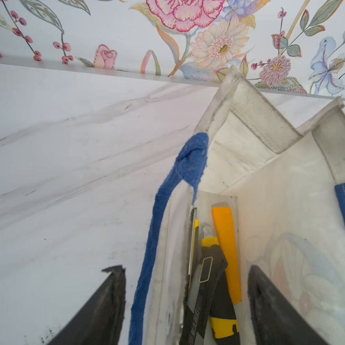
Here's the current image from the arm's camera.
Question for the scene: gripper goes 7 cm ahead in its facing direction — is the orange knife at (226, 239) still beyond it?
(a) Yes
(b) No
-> a
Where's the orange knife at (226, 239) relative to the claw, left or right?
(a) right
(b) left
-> a
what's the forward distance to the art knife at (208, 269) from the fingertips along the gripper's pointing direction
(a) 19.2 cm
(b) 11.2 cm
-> b
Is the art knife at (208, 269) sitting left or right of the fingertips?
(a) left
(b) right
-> b
